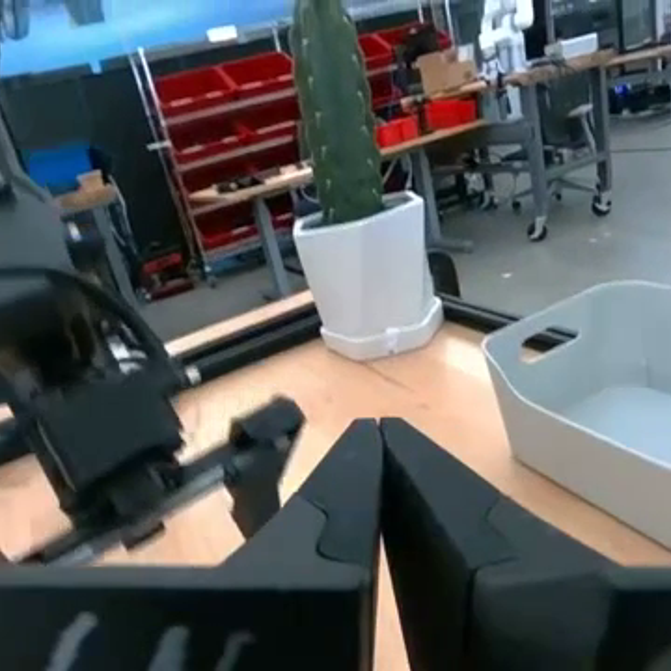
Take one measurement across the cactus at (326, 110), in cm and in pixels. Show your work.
Actual size ≈ 6.5 cm
Endpoints: (301, 114), (371, 104)
Size in pixels = √((371 − 301)² + (114 − 104)²) = 71 px
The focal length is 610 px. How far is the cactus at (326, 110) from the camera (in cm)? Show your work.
Distance = focal length × actual size / size in pixels = 610 × 6.5 / 71 = 55.8 cm
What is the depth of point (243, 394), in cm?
59.0
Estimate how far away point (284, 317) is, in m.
0.714
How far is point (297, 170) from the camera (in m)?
3.447
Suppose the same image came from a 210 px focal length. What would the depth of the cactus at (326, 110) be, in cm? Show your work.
Distance = focal length × actual size / size in pixels = 210 × 6.5 / 71 = 19.2 cm
